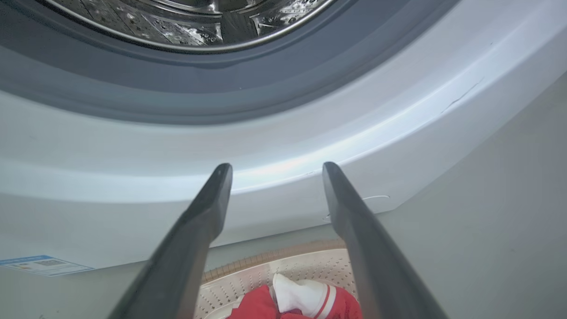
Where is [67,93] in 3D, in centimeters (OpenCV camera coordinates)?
(-13.6, -4.2, 13.9)

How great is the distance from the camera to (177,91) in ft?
0.576

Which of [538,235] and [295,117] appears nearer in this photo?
[295,117]

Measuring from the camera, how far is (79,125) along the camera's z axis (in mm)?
160

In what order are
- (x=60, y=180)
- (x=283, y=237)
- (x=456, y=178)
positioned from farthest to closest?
(x=456, y=178) → (x=283, y=237) → (x=60, y=180)

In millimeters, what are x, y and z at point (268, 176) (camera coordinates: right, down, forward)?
(-17, 18, 250)

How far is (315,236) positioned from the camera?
0.449 metres

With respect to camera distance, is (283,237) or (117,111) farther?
(283,237)

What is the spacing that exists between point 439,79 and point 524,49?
5.8 centimetres

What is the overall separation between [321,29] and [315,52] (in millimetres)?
25

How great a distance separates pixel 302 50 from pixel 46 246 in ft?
1.201

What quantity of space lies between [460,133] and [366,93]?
0.423ft

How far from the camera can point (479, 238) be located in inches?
18.99

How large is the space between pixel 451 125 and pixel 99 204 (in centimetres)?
34.2

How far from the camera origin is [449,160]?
293 mm

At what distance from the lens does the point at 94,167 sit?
19.5cm

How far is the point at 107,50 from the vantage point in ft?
0.597

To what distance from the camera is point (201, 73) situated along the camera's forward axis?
205 mm

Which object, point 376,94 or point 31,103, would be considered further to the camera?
point 376,94

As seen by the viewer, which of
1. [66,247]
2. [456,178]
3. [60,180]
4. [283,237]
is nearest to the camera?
[60,180]

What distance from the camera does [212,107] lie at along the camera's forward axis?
6.86 inches

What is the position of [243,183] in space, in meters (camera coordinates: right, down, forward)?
(-0.043, 0.025, 0.248)

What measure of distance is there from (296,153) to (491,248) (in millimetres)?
519
